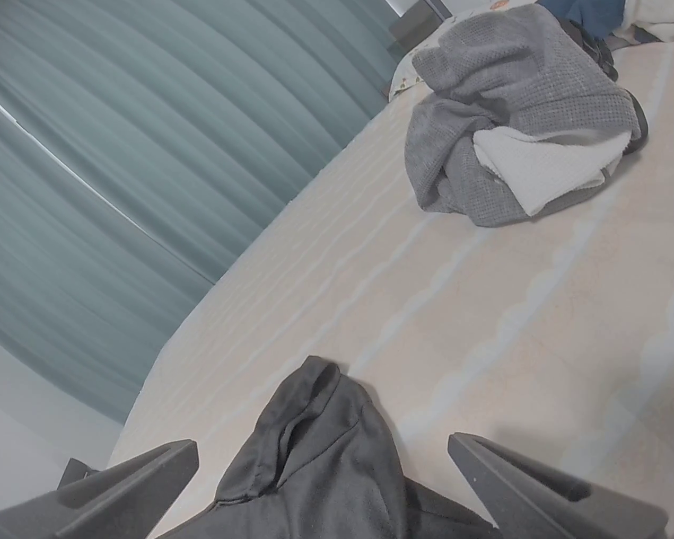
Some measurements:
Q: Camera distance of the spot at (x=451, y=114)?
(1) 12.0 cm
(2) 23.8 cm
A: (2) 23.8 cm
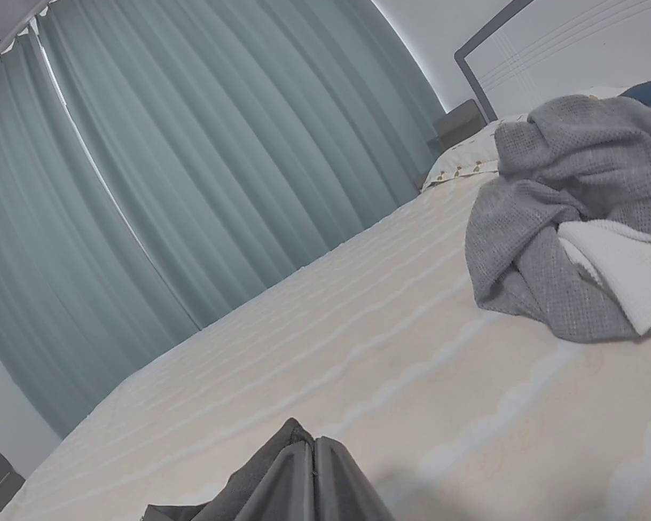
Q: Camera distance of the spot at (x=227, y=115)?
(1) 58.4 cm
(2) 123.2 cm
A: (2) 123.2 cm
